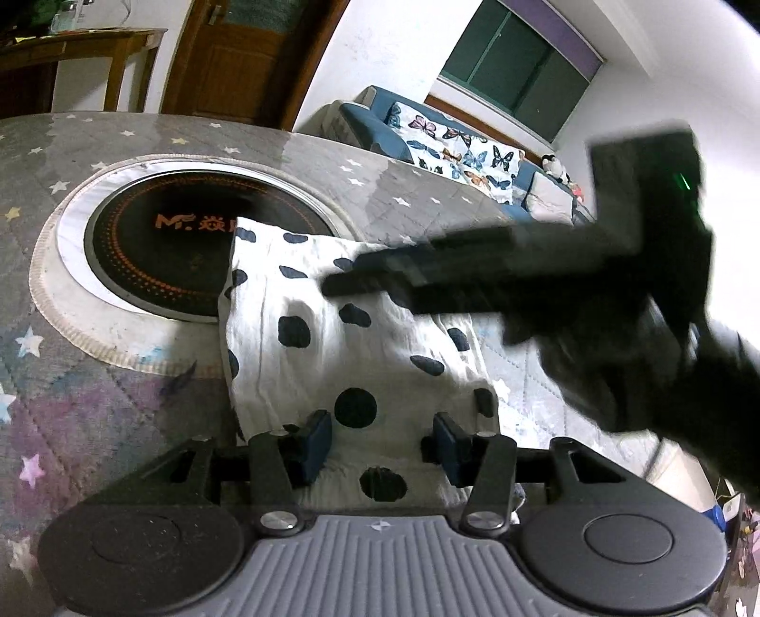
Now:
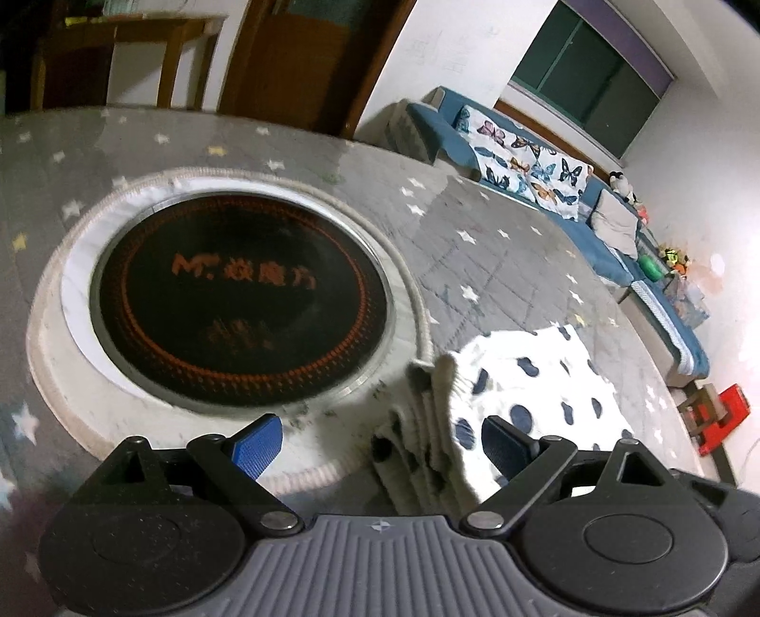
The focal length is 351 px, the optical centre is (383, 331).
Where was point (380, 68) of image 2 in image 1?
[313, 70]
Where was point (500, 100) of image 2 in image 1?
[430, 95]
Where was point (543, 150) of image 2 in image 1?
[474, 139]
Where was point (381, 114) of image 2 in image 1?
[314, 117]
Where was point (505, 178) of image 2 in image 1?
[438, 168]
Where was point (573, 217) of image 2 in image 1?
[507, 201]
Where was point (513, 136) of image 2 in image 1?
[444, 128]
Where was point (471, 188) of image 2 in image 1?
[404, 166]
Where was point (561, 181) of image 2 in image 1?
[493, 167]
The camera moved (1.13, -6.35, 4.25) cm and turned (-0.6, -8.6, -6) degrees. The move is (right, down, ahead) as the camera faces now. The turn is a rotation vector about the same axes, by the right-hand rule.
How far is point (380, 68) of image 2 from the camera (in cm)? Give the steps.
In image 1: (313, 70)
Lens distortion: too large to triangulate
Estimated depth: about 168.9 cm
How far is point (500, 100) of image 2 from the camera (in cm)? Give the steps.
In image 1: (430, 95)
Lens distortion: too large to triangulate
Estimated depth: about 221.7 cm
